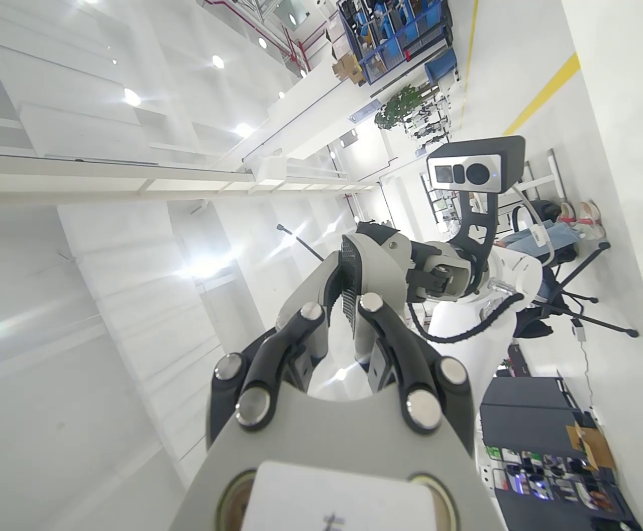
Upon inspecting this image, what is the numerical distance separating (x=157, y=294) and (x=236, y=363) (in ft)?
15.49

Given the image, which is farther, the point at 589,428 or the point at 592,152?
the point at 589,428

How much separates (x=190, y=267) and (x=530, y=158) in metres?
5.28

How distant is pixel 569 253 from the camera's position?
6.149 ft

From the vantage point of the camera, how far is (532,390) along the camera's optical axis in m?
3.99

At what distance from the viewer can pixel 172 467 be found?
3419mm

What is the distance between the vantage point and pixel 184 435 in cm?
353.8

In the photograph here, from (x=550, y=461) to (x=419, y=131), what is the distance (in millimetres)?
7205

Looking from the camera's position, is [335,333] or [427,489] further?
[335,333]

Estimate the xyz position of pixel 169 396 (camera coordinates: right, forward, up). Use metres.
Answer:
(-2.698, 3.526, -2.330)

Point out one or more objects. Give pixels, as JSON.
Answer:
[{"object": "zip tie", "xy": [301, 243]}]

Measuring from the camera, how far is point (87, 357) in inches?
118.58

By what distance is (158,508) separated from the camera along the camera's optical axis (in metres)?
3.20

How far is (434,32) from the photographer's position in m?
3.92

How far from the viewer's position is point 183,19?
429.9 cm

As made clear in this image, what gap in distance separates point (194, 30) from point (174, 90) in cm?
165.7

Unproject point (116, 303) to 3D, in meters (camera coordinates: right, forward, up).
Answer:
(-3.321, 3.318, -0.816)

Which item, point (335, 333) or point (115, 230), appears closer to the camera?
point (115, 230)
